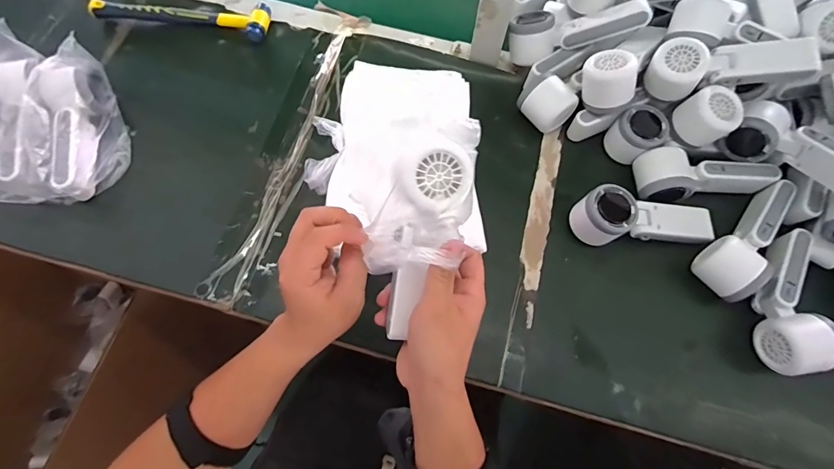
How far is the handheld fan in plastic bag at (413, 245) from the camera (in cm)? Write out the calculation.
Edge pixels: (464, 148), (386, 335)
Physical span ≈ 15.8 cm
Apparent span = √((464 − 386)² + (335 − 148)²) = 203 px
Focal length ≈ 420 px
Depth = focal length × physical span / apparent span = 420 × 15.8 / 203 = 32.7 cm
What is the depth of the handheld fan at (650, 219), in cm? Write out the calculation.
Edge pixels: (568, 219), (710, 214)
Physical span ≈ 16.6 cm
Apparent span = √((710 − 568)² + (219 − 214)²) = 142 px
Depth = focal length × physical span / apparent span = 420 × 16.6 / 142 = 49.1 cm
